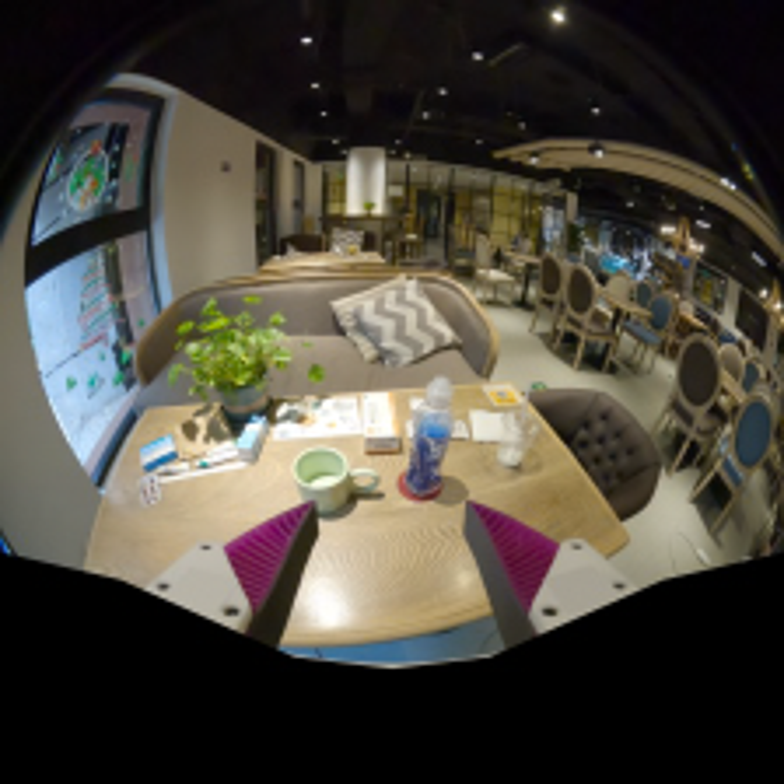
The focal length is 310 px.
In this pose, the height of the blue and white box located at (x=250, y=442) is 42 mm.
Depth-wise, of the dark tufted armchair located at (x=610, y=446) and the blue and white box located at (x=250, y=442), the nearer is the blue and white box.
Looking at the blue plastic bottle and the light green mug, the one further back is the light green mug.
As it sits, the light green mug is 79 mm tall.
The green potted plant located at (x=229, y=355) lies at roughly 608 mm from the camera.
